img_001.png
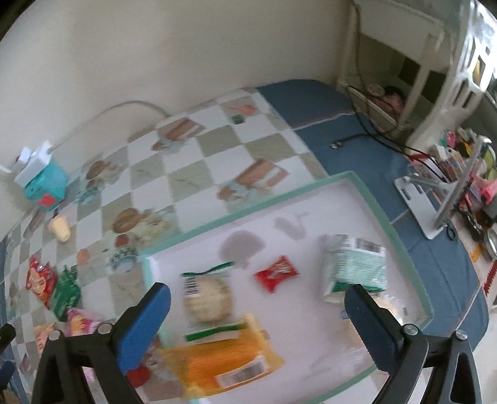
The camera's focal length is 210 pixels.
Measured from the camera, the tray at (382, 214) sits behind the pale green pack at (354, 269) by 49 mm.
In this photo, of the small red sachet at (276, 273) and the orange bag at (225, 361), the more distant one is the small red sachet.
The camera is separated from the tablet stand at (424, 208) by 255 mm.
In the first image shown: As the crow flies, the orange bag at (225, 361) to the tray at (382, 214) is 242 mm.
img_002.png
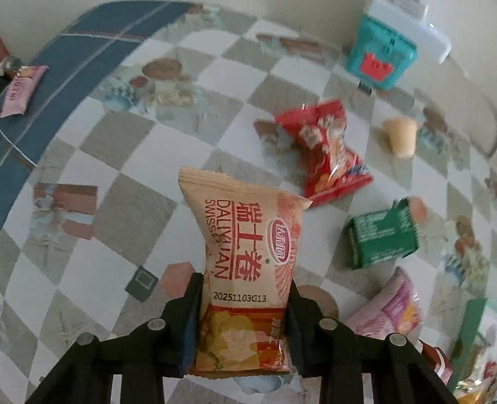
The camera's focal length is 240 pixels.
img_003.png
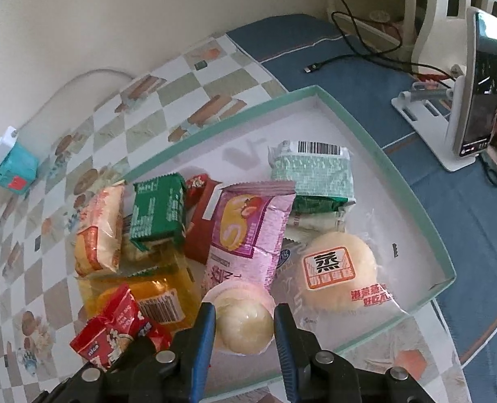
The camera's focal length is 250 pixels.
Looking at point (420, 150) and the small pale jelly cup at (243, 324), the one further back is point (420, 150).
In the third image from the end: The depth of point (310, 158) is 312 mm.
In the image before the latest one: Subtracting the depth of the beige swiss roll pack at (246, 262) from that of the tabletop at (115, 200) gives 96 mm.
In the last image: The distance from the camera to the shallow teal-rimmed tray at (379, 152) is 197 mm.
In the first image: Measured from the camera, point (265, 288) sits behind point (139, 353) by 159 mm.
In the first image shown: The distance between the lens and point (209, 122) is 371 mm.
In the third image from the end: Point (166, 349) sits 148 mm from the camera.
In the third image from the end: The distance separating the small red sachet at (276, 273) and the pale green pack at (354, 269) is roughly 86 mm.
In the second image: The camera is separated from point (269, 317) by 85 mm.
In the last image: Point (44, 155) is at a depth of 414 mm.
